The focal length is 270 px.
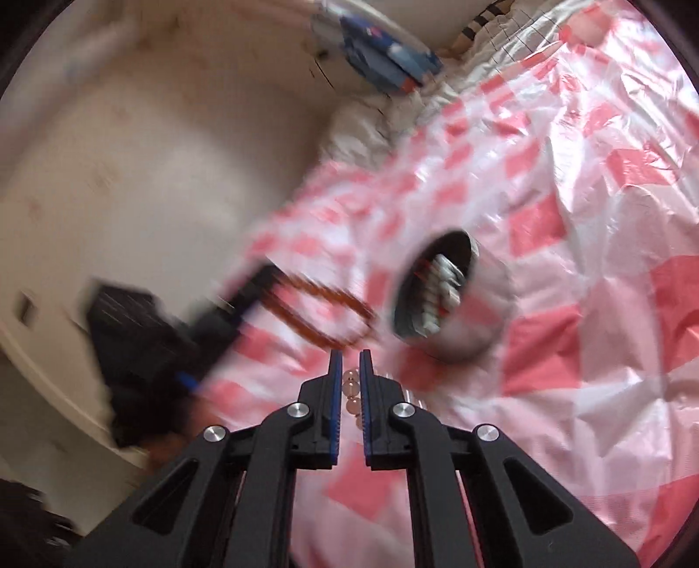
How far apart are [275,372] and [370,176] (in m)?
0.573

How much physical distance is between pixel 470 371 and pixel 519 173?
0.203 meters

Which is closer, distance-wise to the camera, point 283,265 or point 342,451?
point 342,451

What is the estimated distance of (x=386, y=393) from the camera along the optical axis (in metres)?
0.089

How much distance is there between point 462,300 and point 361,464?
0.146 meters

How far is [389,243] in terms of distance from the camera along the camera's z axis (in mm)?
370

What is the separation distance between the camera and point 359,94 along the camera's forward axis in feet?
2.543

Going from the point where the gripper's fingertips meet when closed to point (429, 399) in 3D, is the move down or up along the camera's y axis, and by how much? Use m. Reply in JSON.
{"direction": "down", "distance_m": 0.042}

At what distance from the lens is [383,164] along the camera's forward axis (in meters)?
0.689

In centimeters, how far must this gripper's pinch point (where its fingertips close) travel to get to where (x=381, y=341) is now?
16.3

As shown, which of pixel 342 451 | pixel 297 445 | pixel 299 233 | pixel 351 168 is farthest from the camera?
pixel 351 168

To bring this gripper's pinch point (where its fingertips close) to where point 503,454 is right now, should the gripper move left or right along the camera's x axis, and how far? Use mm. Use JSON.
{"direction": "right", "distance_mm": 38}

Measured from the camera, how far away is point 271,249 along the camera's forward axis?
1.800 ft

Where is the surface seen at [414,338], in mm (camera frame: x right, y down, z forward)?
(44, 31, 180)

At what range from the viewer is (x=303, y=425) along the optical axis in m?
0.072

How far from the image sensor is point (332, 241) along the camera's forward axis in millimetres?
520

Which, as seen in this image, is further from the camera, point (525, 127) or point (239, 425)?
point (239, 425)

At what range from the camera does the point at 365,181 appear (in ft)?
2.288

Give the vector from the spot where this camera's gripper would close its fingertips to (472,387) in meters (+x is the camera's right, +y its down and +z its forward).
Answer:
(0.079, 0.026, 0.027)

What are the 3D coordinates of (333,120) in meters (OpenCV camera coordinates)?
(-0.060, -0.611, 0.808)

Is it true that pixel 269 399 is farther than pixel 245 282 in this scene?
Yes

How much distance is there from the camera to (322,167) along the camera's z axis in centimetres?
75.8

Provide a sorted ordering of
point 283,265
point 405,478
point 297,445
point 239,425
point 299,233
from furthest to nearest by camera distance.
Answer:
point 299,233 → point 283,265 → point 239,425 → point 405,478 → point 297,445

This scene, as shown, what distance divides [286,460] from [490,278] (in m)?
0.158

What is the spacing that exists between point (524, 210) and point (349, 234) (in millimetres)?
380

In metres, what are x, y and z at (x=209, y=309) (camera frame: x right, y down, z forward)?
(-0.080, 0.009, 0.138)

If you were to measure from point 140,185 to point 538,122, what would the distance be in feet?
3.416
